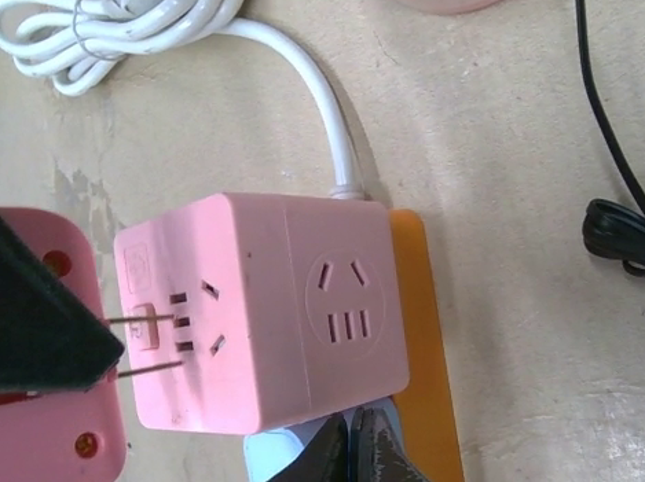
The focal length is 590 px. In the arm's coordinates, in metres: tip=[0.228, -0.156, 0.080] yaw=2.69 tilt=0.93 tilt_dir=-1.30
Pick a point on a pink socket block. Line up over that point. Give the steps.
Pink socket block: pixel (263, 268)
Spot straight below the gripper: (501, 367)
Error right in the image ≈ -0.018 m
Error up in the image ≈ 0.038 m
Image right, in the arm's axes = (cos(yaw), sin(yaw)) = (cos(2.69), sin(2.69)) = (-0.900, 0.436)
Image up, in the arm's axes = (-sin(yaw), cos(yaw)) = (-0.436, -0.900)
Move = error right × image right + error up × image up = -0.018 × (-0.900, 0.436) + 0.038 × (-0.436, -0.900) = (0.000, -0.042) m
Target = tip + move = (0.228, -0.156) + (0.000, -0.042) = (0.228, -0.198) m
Distance to move = √(0.000² + (-0.042)²) = 0.042 m
Lined up before the move (within 0.02 m)? 0.042 ≥ 0.02, so no
